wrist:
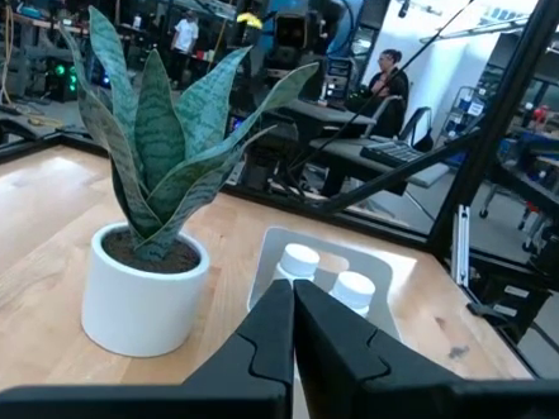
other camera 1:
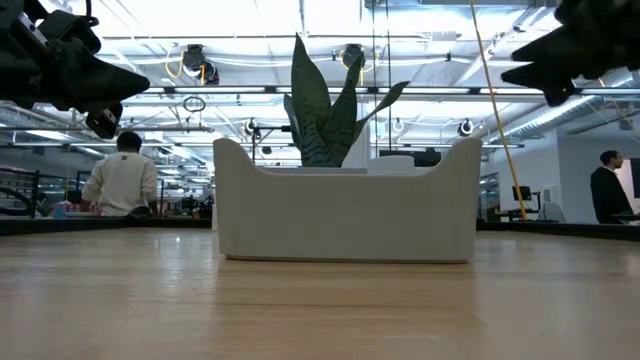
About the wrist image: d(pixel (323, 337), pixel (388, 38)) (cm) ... 461.3
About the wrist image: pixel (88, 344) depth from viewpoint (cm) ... 30.6
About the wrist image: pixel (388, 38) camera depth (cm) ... 421.6
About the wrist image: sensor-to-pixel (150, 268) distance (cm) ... 31.2
